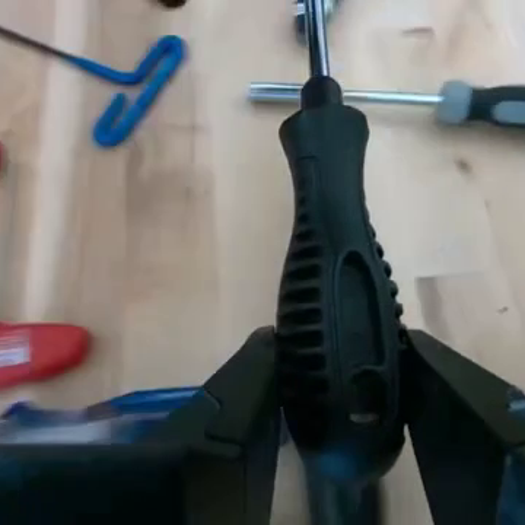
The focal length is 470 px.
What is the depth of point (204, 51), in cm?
26.4
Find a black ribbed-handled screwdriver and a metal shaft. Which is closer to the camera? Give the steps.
Black ribbed-handled screwdriver: pixel (337, 327), depth: about 8.8 cm
Metal shaft: pixel (321, 66), depth: about 11.9 cm
Depths: 8.8 < 11.9
Answer: black ribbed-handled screwdriver
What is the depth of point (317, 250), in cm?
9.5
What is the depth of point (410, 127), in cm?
24.8
